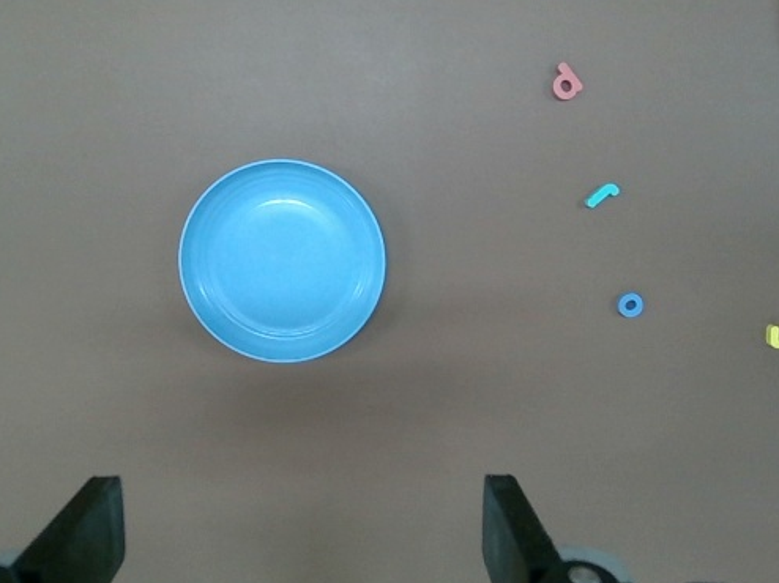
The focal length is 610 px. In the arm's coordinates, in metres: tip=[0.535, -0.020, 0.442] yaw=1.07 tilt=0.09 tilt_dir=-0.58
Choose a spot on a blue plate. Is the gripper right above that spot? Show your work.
Blue plate: pixel (283, 259)
Going straight down, the gripper lands at: (336, 241)
Offset right in the picture: about -0.054 m
Offset up in the picture: about -0.017 m
Picture right, in the arm's axes = (cos(yaw), sin(yaw)) = (cos(1.07), sin(1.07)) = (0.480, 0.877)
Picture up, in the arm's axes = (-sin(yaw), cos(yaw)) = (-0.877, 0.480)
Move = offset right * picture right + offset up * picture up = -0.054 * (0.480, 0.877) + (-0.017) * (-0.877, 0.480) = (-0.011, -0.056) m
Goal = tip + move = (0.535, -0.020) + (-0.011, -0.056) = (0.524, -0.076) m
Distance to move = sqrt((-0.011)^2 + (-0.056)^2) = 0.057 m
Lined up (within 0.02 m)? 0.057 >= 0.02, so no
